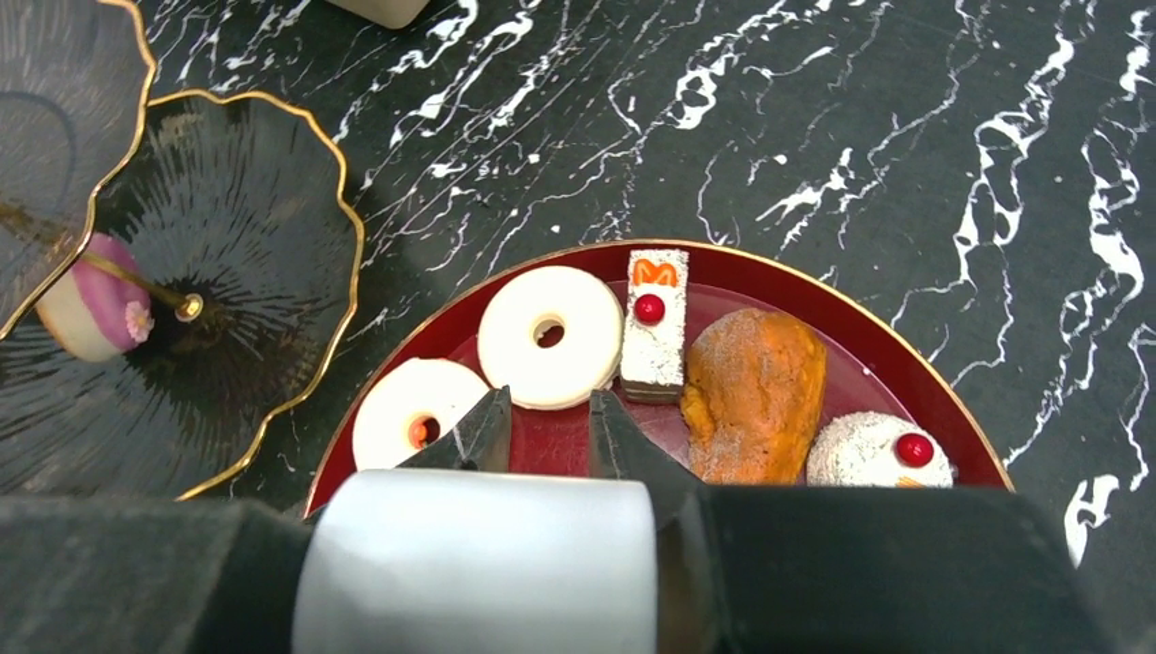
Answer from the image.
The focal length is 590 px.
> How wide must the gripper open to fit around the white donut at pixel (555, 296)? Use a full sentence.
Edge to edge, the white donut at pixel (555, 296) spans 67 mm.
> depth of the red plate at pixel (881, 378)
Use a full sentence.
Measured from the camera, the red plate at pixel (881, 378) is 262 mm away.
